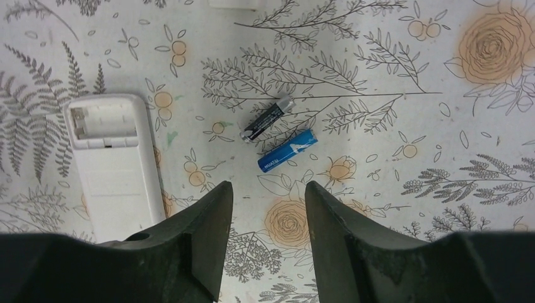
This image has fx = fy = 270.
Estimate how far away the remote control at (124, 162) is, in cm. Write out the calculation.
True size ≈ 5.4 cm
Edge pixels: (79, 174), (154, 155)
Size in the image = √((154 - 79)² + (174 - 155)²) = 77 px
Depth = focal length × true size / size in the image = 270 × 5.4 / 77 = 18.9 cm
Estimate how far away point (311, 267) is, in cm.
21.3
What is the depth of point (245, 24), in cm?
17.2
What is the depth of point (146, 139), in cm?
18.5
